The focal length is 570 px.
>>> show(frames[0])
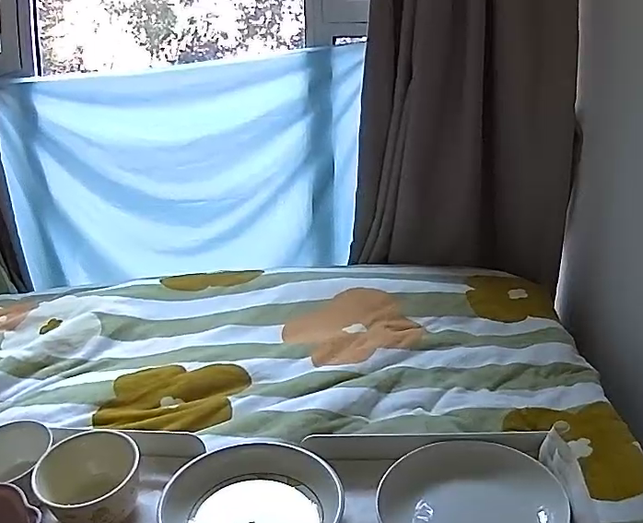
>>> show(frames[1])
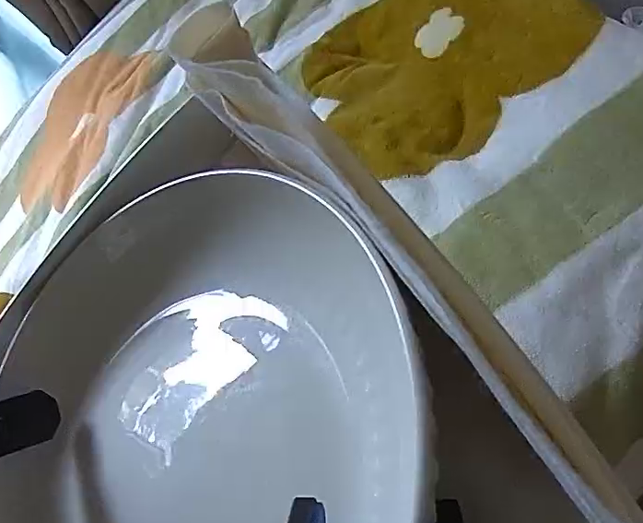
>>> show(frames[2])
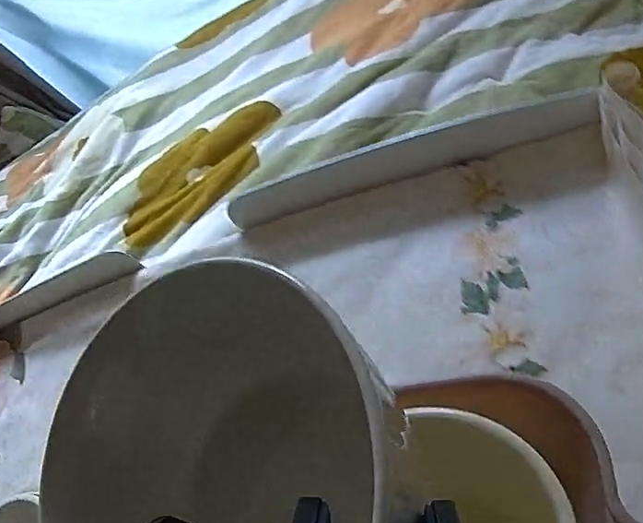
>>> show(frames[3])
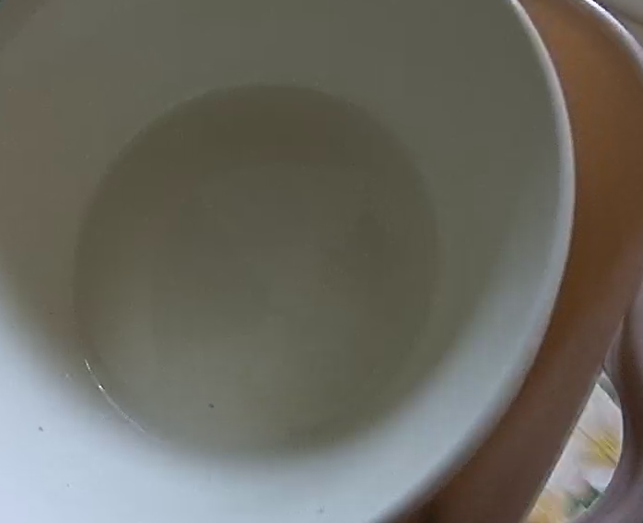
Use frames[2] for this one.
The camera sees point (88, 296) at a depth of 0.49 m.
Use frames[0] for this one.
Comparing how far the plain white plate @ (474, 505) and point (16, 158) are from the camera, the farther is point (16, 158).
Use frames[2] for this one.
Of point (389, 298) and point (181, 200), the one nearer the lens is point (389, 298).
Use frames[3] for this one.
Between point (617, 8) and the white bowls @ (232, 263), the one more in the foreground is the white bowls @ (232, 263).
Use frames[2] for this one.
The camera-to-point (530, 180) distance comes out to 0.31 m.
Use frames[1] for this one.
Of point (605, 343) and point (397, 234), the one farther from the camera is point (605, 343).
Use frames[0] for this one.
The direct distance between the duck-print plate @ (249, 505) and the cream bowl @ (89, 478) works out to 0.19 m.
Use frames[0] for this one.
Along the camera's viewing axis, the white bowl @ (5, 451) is 0.58 m out.
